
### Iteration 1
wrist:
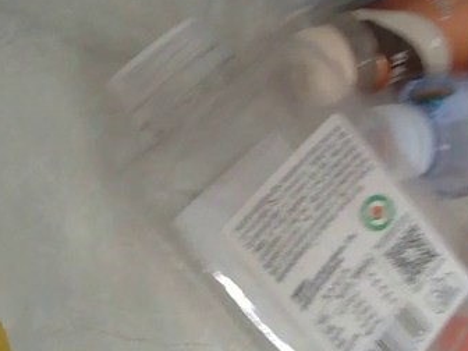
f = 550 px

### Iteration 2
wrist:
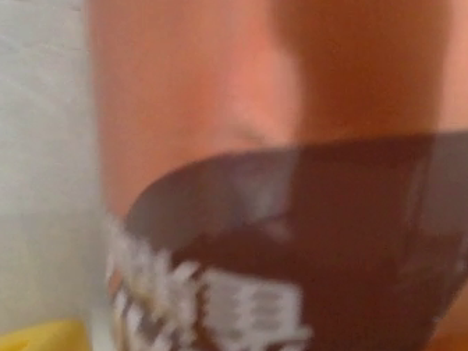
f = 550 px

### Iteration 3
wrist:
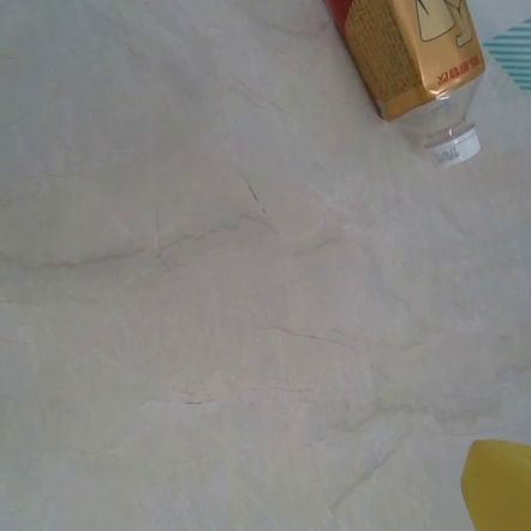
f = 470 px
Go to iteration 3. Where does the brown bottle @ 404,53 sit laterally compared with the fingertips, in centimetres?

Right 10.7 centimetres

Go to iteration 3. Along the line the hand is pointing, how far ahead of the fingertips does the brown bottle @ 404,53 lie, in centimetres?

24.1 centimetres

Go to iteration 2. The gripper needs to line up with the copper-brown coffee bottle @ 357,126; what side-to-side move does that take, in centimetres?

Right 1.1 centimetres

